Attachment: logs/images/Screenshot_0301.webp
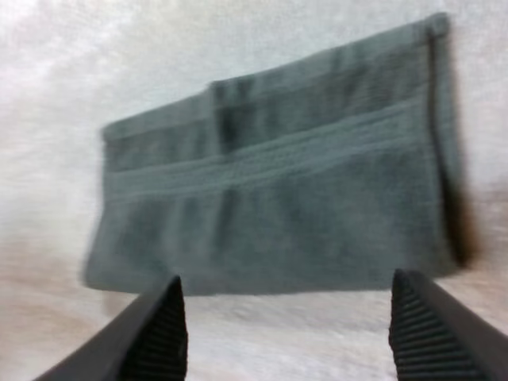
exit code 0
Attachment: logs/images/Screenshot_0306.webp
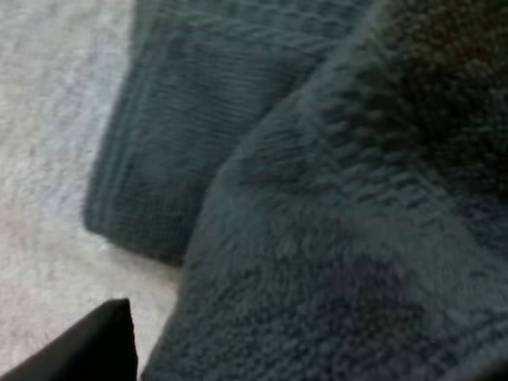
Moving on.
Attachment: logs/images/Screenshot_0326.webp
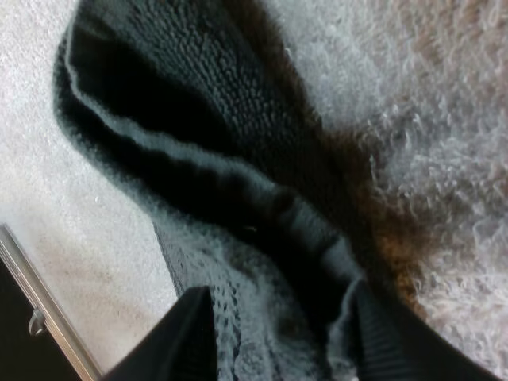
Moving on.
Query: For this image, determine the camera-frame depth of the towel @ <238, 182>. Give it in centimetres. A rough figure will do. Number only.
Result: 12
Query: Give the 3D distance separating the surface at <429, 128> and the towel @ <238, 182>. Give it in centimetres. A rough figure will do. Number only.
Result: 5
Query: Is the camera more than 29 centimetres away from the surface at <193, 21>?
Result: no
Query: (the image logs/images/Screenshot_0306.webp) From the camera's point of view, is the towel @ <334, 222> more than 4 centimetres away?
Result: yes
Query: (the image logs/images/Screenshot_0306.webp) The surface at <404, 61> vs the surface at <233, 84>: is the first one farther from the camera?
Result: no
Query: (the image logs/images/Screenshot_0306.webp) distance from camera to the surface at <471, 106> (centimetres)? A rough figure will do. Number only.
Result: 9
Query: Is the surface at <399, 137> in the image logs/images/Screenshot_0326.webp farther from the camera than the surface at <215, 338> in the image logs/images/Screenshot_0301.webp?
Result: no
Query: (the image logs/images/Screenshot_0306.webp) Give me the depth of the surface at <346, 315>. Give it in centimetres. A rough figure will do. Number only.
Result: 8
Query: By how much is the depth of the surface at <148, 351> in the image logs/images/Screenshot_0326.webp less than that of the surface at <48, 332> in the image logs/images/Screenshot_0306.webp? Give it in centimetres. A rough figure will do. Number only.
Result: 13
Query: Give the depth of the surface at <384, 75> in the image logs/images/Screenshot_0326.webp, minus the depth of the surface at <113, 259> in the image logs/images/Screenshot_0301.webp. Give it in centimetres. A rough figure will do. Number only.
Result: -28
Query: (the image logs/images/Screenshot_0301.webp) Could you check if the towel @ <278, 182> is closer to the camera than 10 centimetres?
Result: no
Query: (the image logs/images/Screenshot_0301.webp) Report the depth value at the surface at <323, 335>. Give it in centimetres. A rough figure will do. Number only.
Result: 28
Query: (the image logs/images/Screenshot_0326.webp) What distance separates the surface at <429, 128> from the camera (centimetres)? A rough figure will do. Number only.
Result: 12
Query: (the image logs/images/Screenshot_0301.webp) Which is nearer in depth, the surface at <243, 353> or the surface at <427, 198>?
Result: surface at <427, 198>
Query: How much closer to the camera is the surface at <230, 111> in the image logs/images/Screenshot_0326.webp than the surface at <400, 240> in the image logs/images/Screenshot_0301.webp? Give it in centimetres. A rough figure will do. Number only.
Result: 13
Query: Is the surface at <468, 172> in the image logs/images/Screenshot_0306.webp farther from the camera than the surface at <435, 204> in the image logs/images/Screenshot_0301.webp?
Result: no
